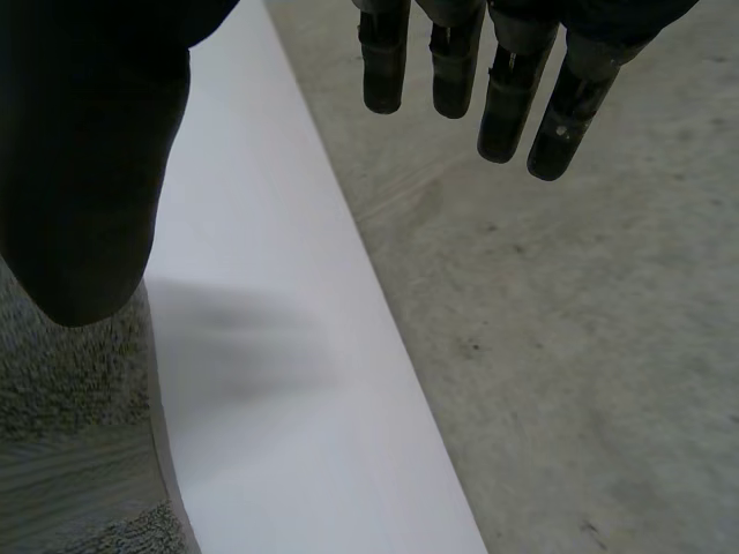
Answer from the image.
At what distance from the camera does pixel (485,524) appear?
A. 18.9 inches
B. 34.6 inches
A
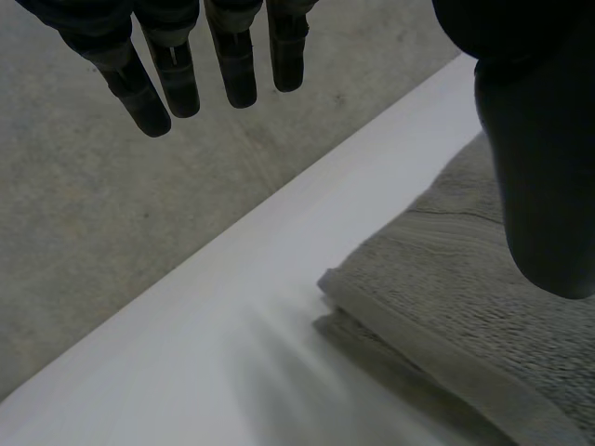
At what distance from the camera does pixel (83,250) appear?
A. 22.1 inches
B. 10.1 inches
A
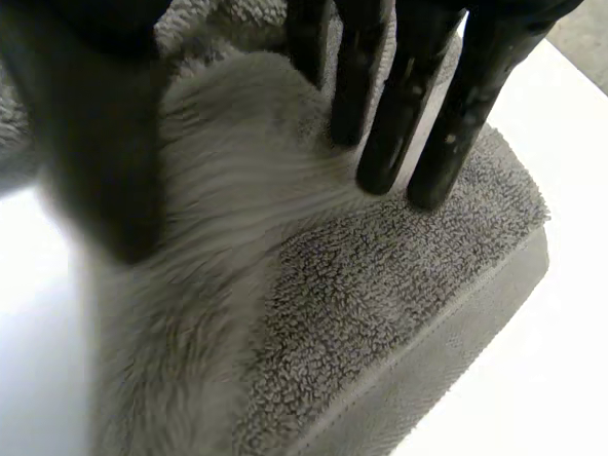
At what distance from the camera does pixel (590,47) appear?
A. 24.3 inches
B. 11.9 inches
A
